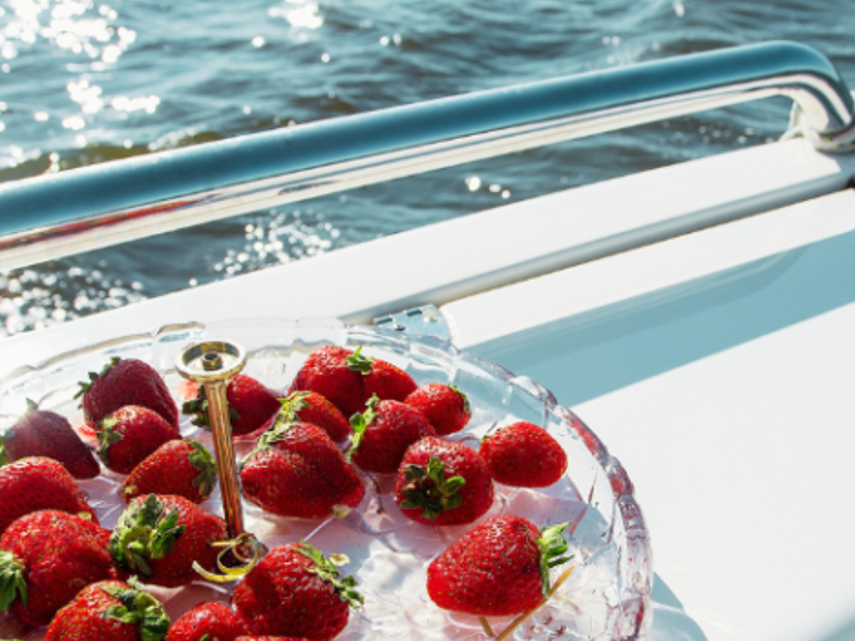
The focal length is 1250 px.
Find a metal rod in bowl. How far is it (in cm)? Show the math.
Position in the image: (214, 391)
Opposite edges: (207, 340), (236, 537)
Size in the image = √((236 - 207)² + (537 - 340)²) = 199 px
True size ≈ 5.8 cm
Distance from the camera = focal length × true size / size in the image = 1250 × 5.8 / 199 = 36.4 cm
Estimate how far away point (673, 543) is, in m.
0.430
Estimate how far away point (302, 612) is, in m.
0.352
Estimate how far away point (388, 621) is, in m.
0.370
